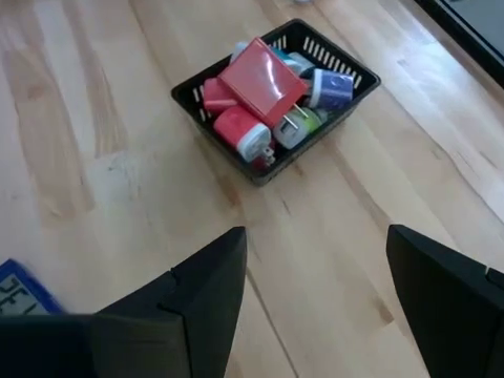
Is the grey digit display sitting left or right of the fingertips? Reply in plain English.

Horizontally, the grey digit display is offset from the gripper to the left.

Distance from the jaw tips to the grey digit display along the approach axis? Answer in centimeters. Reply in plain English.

Along the tool axis, the grey digit display sits beyond the tool tip by 9.7 cm.

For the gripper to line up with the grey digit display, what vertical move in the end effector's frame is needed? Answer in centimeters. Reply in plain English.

In the gripper's frame, the grey digit display sits relative to its pointing line, up or down, at 9.9 cm down.

